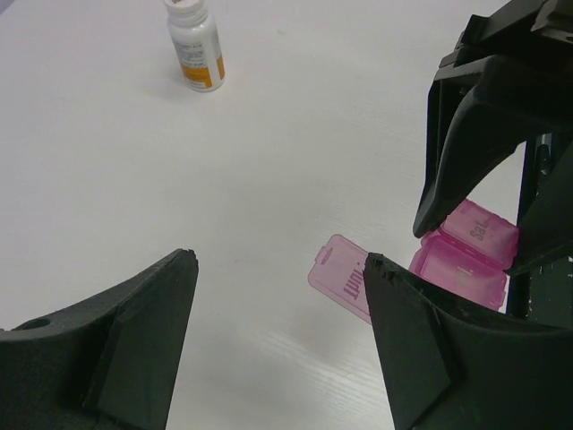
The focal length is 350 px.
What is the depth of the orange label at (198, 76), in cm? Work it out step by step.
Actual size ≈ 3.2 cm
Opposite edges: (184, 75), (211, 78)
Apparent size = √((211 − 184)² + (78 − 75)²) = 27 px
Depth = focal length × actual size ÷ apparent size = 350 × 3.2 ÷ 27 = 41.5 cm
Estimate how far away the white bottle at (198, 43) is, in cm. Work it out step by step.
Actual size ≈ 4.7 cm
Opposite edges: (176, 48), (219, 39)
Apparent size = √((219 − 176)² + (48 − 39)²) = 44 px
Depth = focal length × actual size ÷ apparent size = 350 × 4.7 ÷ 44 = 37.4 cm
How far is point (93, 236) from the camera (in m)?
0.351
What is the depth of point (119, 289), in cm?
9.9
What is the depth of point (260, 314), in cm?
32.3
